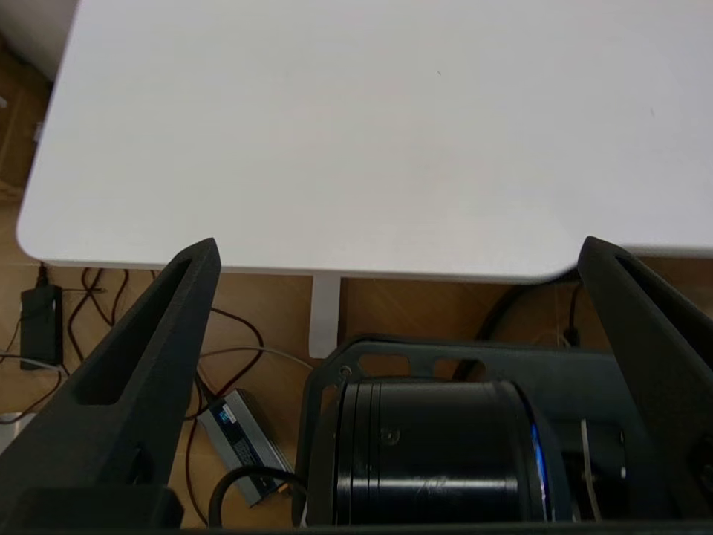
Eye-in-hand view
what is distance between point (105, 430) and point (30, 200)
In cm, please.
38.5
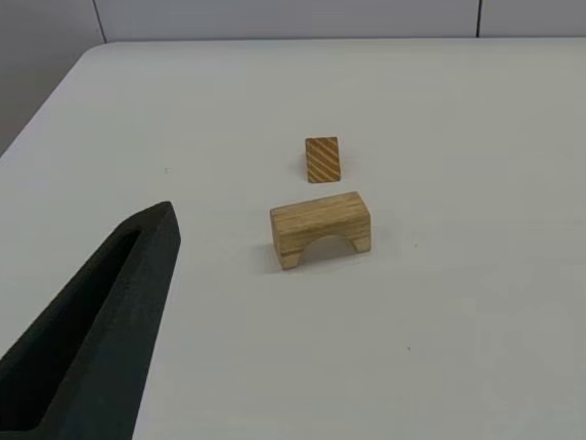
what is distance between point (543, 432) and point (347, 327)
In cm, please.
12.5
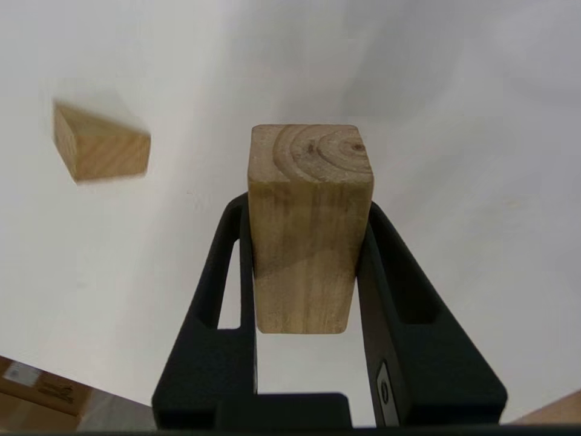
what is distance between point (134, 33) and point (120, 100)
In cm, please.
3.3
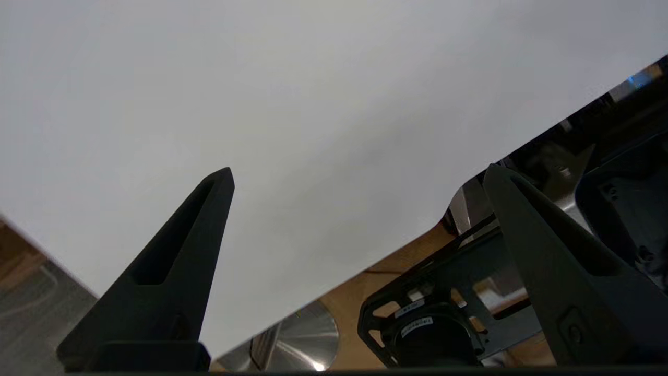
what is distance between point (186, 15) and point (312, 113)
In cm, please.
14.1
